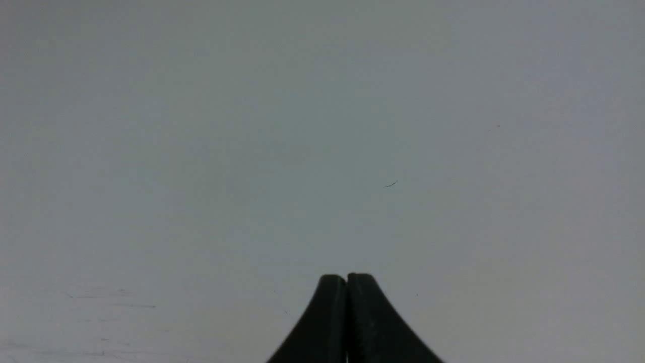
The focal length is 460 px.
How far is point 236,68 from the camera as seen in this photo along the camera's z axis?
12.94 inches

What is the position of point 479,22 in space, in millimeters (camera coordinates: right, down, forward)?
(99, -112, 307)

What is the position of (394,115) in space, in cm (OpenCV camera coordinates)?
(4.3, -5.2, 31.8)

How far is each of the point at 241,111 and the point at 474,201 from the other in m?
0.18

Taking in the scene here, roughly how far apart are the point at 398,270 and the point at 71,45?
0.29 meters

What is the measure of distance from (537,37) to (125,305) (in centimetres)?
35.1

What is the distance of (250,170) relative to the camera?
33.3 cm

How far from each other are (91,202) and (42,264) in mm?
65

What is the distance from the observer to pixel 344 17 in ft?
1.04

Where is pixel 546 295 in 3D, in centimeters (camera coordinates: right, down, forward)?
(14.6, 7.2, 31.3)

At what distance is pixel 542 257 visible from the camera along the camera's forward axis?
0.31 m

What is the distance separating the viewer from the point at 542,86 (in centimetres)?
30.6

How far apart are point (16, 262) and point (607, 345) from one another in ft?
1.43

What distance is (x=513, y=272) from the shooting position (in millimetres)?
315

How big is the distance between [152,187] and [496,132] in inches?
9.83

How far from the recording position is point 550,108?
306mm

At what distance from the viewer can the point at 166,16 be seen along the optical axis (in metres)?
0.33

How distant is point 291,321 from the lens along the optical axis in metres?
0.33
